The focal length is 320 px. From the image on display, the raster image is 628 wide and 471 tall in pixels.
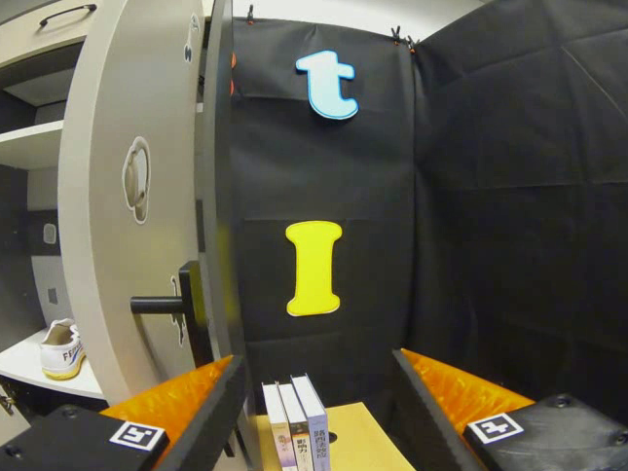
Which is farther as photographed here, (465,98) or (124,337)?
(465,98)

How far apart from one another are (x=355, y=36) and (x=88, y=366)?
137.3cm

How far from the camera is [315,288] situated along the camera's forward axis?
3.143 ft

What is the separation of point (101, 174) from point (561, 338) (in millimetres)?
804

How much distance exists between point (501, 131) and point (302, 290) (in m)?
0.766

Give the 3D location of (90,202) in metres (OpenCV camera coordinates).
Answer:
(-0.084, -0.013, 0.095)

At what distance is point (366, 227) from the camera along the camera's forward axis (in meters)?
0.989

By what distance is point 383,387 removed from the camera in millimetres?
1068

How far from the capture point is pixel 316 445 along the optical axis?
0.516m

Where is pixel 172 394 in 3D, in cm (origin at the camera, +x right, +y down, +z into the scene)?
(-5.5, 7.2, 9.9)

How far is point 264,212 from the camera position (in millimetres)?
891

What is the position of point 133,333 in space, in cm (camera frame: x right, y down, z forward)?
(-8.7, 5.5, 12.7)

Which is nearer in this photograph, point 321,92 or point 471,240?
point 471,240

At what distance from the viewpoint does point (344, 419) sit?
0.815 m

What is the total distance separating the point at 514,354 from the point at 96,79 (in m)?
0.903

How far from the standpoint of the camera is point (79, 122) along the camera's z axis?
89 millimetres

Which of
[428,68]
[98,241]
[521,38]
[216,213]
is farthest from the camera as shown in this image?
[428,68]

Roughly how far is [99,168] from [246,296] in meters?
0.833

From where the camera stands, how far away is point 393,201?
100.7 centimetres

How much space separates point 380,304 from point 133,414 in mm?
1010

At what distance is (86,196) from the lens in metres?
0.093

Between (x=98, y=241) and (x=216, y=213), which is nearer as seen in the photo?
(x=98, y=241)

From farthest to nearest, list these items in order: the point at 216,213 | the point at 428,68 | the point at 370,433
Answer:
the point at 428,68 > the point at 370,433 > the point at 216,213
